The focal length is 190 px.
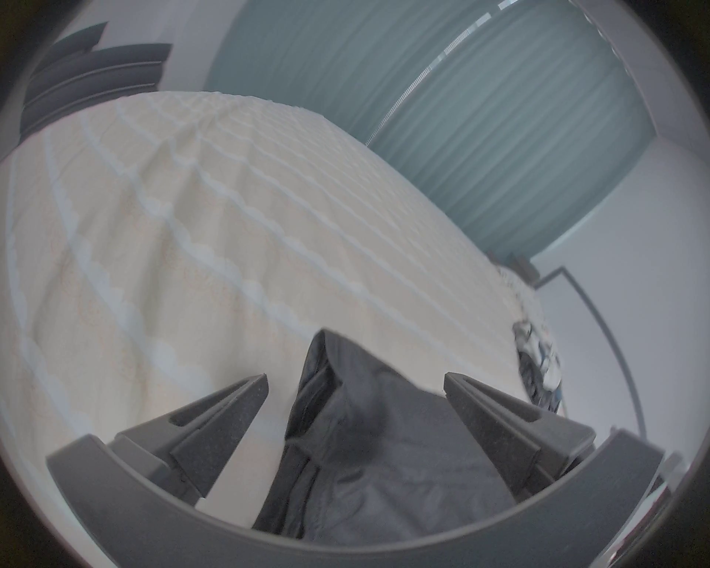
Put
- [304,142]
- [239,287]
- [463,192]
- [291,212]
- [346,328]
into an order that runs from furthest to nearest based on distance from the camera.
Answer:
[463,192] > [304,142] > [291,212] > [346,328] > [239,287]

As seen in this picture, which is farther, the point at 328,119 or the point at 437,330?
the point at 328,119

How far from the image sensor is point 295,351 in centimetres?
13.8

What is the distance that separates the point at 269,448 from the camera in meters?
0.09

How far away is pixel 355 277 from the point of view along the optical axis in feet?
0.75

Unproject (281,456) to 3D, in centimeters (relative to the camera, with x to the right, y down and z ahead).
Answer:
(-4.5, 10.6, 9.0)

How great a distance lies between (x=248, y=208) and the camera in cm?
18.6

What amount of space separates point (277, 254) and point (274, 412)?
5.35 inches

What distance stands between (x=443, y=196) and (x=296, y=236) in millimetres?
1451

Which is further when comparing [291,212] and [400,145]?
[400,145]

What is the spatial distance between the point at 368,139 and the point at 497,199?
3.476ft

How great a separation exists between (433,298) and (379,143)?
1.30 m

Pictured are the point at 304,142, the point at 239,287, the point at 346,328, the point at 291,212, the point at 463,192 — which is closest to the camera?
the point at 239,287

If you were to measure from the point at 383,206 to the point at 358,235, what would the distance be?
0.625 ft

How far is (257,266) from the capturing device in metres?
0.16

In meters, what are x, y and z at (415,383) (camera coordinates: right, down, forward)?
(0.066, 0.107, 0.187)

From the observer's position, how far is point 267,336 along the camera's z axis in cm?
13.2

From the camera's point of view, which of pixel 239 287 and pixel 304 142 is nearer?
pixel 239 287

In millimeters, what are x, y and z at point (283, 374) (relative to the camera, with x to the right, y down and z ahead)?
(-50, 63, 123)

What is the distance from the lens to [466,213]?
1.33 m

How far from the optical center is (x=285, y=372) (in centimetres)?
12.5

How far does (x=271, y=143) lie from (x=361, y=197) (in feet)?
0.72

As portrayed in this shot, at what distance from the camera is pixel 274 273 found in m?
0.17
